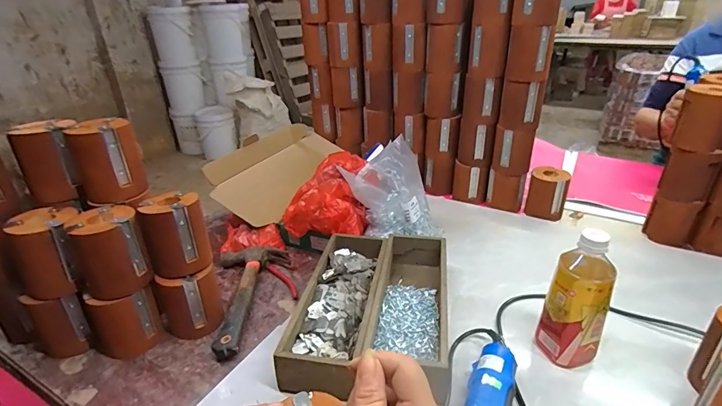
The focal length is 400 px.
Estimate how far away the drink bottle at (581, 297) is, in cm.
50.0
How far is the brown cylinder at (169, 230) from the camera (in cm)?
56.0
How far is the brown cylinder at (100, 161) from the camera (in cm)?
55.8
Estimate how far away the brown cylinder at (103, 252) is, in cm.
52.4
